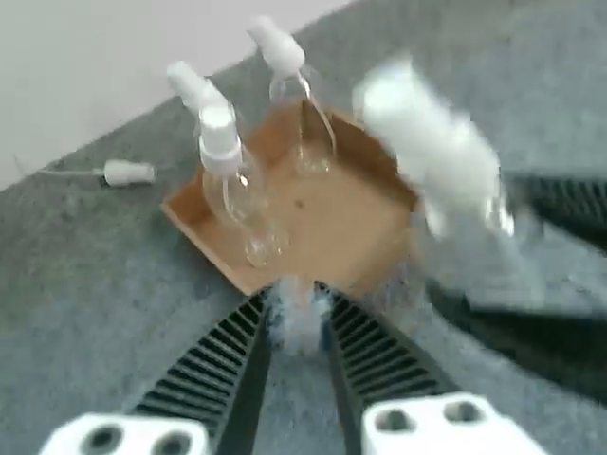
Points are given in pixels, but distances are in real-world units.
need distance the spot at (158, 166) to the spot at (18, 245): 14.3 centimetres
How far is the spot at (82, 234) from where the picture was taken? 38.0 centimetres
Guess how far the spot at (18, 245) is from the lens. 38.8 centimetres
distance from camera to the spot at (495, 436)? 6.9 centimetres
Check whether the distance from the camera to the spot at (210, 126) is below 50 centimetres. yes
